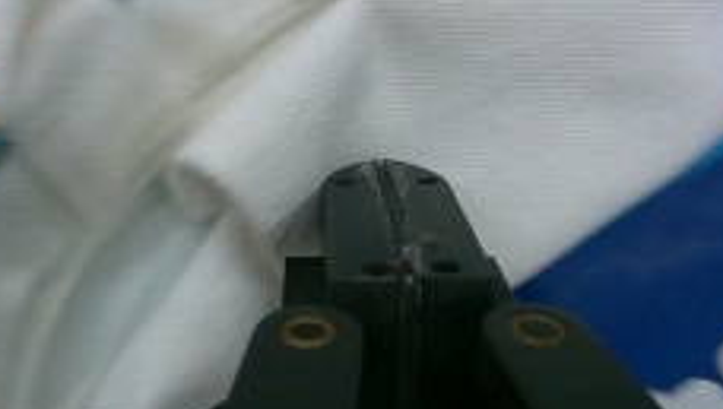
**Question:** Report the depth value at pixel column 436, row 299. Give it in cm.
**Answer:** 7.8 cm

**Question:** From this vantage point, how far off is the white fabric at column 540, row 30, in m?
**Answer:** 0.105 m

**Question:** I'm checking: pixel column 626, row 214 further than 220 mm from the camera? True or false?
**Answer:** False

